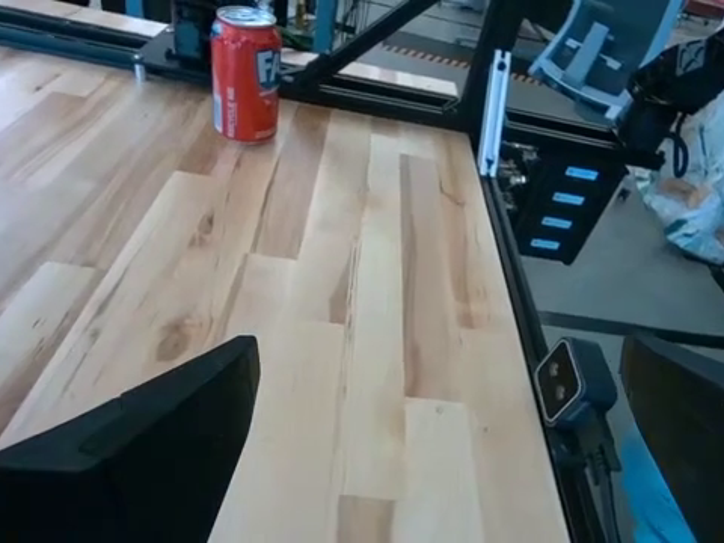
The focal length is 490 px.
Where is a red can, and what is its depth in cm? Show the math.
Location: (246, 39)
Endpoints: (213, 74), (278, 74)
Apparent span = 278 - 213 = 65 px
True span ~ 6.4 cm
Depth = focal length * true span / apparent span = 490 * 6.4 / 65 = 48.2 cm
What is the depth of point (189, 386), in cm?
8.0
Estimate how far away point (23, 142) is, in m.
0.451
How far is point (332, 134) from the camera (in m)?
0.588
